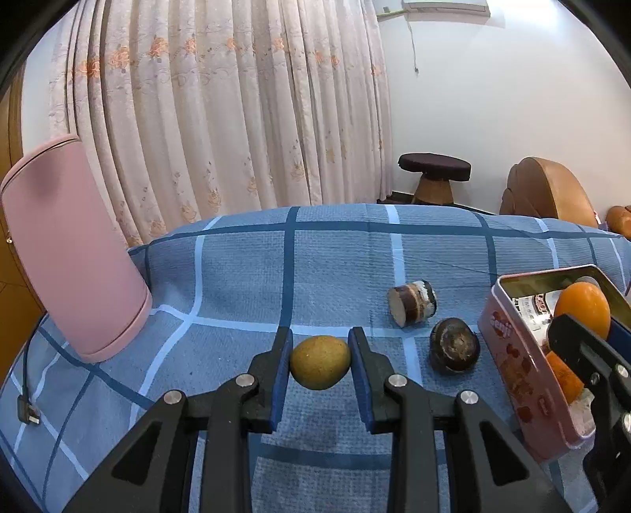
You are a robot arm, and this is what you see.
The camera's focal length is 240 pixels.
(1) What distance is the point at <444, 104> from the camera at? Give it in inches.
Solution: ~63.9 inches
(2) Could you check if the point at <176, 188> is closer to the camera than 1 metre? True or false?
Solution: true
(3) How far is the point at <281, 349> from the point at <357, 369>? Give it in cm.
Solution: ~3.3 centimetres
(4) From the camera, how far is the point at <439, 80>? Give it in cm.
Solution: ~149.4 centimetres
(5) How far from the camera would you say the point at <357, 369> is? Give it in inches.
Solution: ~3.6 inches
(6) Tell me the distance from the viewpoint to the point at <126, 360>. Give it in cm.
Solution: ~17.5 centimetres
